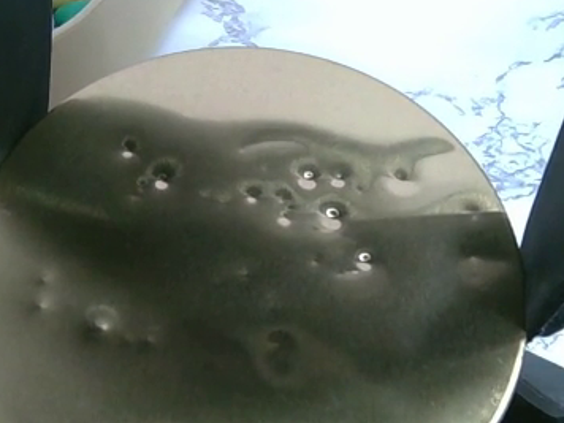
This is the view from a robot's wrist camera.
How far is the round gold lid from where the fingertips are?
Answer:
around 2.5 in
